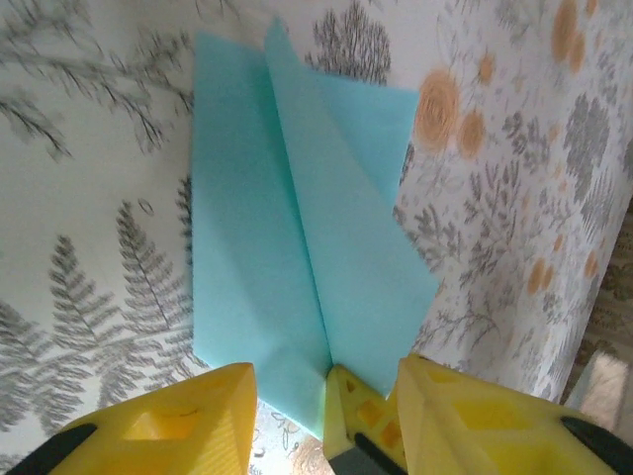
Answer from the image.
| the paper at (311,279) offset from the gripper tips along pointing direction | 7.1 centimeters |
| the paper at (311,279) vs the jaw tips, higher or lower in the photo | higher |
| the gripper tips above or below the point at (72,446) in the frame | above |
